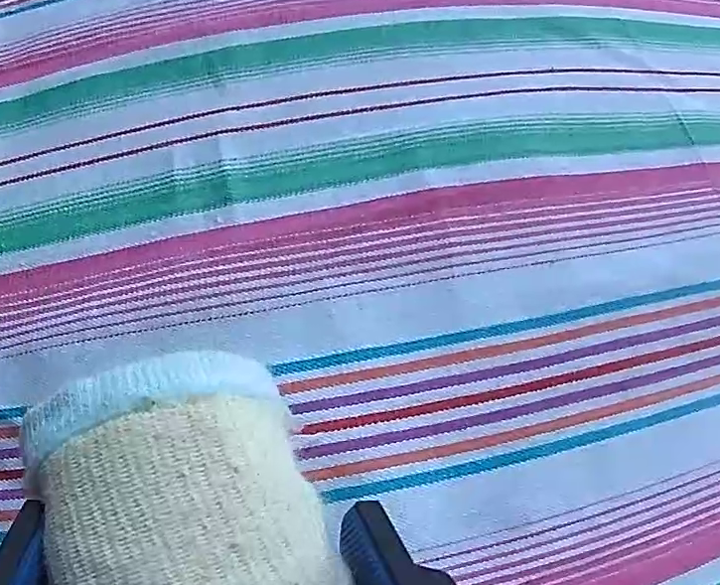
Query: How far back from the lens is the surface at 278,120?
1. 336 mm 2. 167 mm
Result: 2
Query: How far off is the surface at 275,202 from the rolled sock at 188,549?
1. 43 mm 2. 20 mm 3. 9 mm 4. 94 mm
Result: 4
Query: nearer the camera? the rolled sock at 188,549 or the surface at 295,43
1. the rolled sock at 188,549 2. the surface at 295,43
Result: 1
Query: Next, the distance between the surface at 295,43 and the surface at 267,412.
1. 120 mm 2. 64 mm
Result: 1
